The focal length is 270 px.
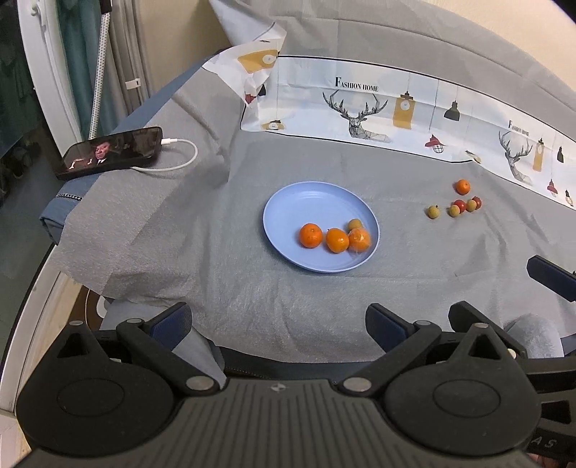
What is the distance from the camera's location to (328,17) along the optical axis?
20.69 inches

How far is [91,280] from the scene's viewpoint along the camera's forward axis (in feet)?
0.751

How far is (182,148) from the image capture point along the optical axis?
1.130 feet

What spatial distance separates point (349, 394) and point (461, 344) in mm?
46

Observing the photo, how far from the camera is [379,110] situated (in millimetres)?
687

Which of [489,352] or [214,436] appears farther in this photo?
[489,352]

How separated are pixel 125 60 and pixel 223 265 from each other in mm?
785

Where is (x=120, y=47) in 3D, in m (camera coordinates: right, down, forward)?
(-0.513, -0.614, 0.568)

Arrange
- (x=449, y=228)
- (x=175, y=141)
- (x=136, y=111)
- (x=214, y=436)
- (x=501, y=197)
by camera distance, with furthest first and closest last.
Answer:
(x=501, y=197), (x=449, y=228), (x=136, y=111), (x=175, y=141), (x=214, y=436)

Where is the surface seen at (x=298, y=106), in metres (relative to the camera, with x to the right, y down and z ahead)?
(0.051, -0.390, 0.710)

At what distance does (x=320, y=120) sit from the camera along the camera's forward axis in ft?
2.266

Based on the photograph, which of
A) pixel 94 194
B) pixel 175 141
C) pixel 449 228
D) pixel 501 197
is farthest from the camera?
pixel 501 197

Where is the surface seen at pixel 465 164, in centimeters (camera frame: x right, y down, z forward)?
(52.5, -21.6, 61.1)

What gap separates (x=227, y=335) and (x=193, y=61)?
95.6 cm

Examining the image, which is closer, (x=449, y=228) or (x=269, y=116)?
(x=449, y=228)

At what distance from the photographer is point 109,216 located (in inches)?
9.93

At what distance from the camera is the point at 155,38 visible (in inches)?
28.35

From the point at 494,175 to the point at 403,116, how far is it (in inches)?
13.14

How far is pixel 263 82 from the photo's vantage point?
2.106 feet

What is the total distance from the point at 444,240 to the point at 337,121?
0.442m

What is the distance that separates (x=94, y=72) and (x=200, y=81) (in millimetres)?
486

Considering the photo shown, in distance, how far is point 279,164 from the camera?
0.566 m

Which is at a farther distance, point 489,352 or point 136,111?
point 136,111
